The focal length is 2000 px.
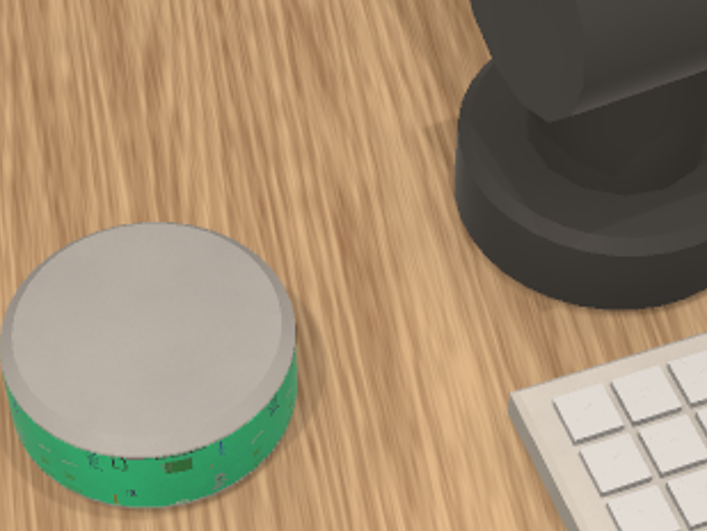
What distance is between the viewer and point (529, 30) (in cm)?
56.6

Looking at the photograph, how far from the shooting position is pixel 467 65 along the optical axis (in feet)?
2.291

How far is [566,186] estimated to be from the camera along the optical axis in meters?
0.617

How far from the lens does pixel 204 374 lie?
57.1 centimetres

